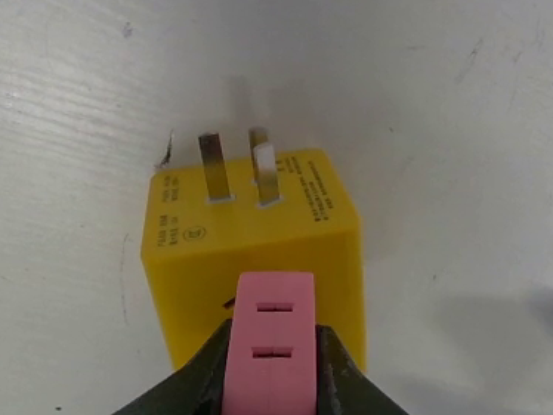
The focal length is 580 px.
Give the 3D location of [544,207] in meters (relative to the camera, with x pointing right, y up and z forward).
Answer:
(0.107, 0.000, 0.227)

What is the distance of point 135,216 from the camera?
20.6 cm

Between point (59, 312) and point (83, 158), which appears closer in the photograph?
point (83, 158)

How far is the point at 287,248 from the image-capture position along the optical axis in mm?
150

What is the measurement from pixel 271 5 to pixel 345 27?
0.02 metres

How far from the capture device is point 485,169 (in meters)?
0.21

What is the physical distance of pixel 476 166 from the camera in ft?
0.70

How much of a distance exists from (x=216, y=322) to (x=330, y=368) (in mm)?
59

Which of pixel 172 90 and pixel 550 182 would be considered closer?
pixel 172 90

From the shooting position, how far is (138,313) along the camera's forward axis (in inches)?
8.81

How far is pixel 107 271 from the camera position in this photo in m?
0.21

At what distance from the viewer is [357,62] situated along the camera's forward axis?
19.2cm

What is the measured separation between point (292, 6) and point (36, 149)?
93 millimetres

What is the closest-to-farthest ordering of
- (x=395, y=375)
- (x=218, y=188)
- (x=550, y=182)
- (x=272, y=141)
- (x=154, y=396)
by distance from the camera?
(x=154, y=396) < (x=218, y=188) < (x=272, y=141) < (x=550, y=182) < (x=395, y=375)

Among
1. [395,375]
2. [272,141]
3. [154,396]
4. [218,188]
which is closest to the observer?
[154,396]

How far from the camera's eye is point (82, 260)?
211 mm

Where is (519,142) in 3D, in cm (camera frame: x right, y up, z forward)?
(9.0, 2.4, 21.2)

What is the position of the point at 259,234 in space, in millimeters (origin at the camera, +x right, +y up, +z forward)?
(-4, -7, 152)

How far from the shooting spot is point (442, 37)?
192mm

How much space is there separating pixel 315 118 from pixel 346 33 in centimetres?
2.9

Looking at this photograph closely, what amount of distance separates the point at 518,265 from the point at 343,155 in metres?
0.09

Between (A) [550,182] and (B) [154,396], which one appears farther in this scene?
(A) [550,182]

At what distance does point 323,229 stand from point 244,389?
0.06 meters
